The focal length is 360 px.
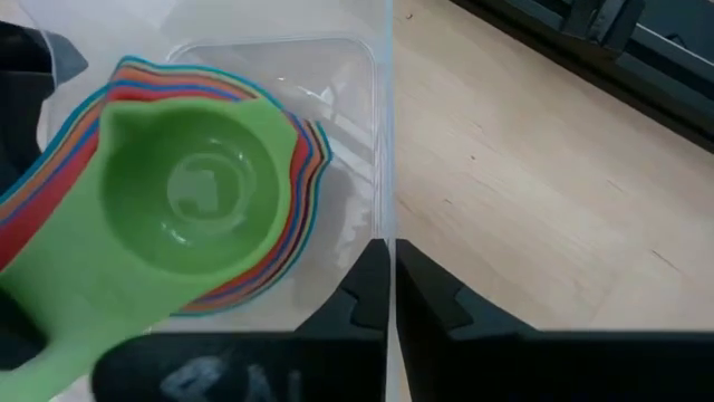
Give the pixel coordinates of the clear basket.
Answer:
(334, 77)

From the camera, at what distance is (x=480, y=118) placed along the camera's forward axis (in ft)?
0.57

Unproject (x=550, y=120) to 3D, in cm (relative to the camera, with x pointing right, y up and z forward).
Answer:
(9.1, 3.8, 17.0)

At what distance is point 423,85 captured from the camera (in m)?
0.18

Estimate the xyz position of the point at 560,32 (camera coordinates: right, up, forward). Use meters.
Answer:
(0.082, 0.068, 0.145)

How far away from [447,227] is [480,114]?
0.06m

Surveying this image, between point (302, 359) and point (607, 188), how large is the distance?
0.584 ft

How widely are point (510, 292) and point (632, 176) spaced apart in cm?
7.6

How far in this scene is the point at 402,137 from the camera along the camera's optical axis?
0.18 metres

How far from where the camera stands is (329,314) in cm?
6.3

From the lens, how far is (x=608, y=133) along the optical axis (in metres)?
0.17

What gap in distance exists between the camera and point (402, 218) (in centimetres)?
17.4

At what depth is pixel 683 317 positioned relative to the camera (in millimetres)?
157

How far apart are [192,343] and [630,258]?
0.19 meters

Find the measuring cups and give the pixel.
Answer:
(196, 195)

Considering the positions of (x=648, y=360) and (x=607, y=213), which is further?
(x=607, y=213)

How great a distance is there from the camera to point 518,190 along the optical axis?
0.556ft

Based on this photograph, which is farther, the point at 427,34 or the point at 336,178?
the point at 427,34

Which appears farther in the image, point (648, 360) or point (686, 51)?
point (686, 51)
